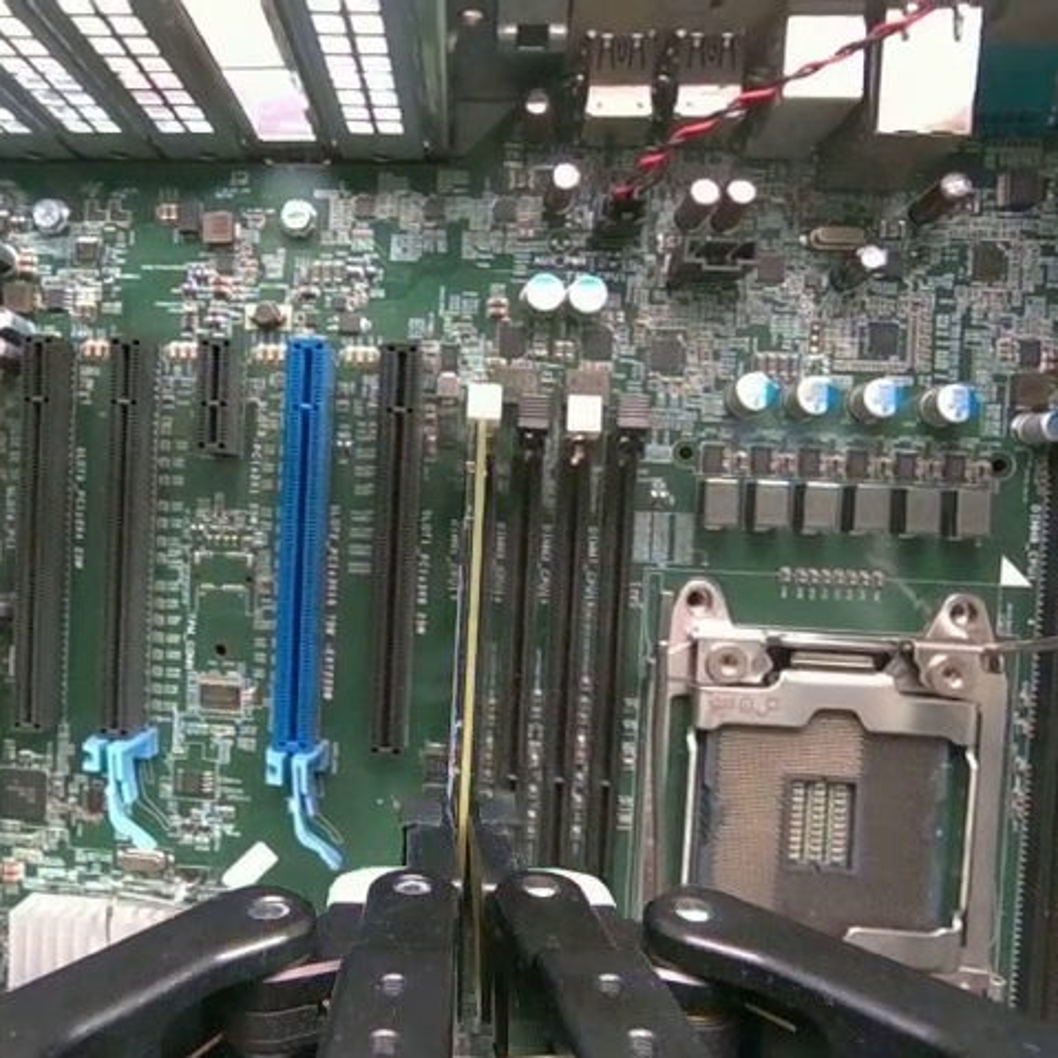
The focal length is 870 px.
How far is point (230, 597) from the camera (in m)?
0.20
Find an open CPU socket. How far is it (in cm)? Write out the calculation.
Pixel: (827, 796)
Edge pixels: (655, 775), (1001, 795)
Span in the image = sqrt((1001 - 655)^2 + (795 - 775)^2) = 347 px
Physical span: about 7.4 cm
Depth = focal length * physical span / span in the image = 870 * 7.4 / 347 = 18.6 cm
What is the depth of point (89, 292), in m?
0.20
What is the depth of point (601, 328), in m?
0.19
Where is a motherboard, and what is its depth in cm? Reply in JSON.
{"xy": [248, 288], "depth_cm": 19.9}
